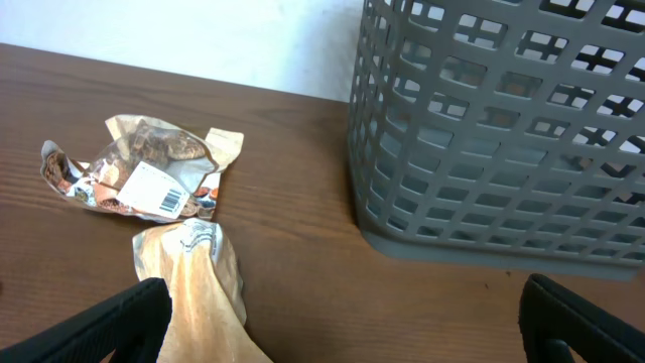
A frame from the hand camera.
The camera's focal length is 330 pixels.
Determine the physical width of the barcode label at 153,193. Measure in inches. Leave out the unit. -> 1.9
Which is at a greater distance from the camera, the pale tan packet at 184,253 or the barcode label at 153,193? -> barcode label
Estimate the distance that separates the pale tan packet at 184,253 and the barcode label at 153,193. Measure in inches. Leave out the unit. -> 3.4
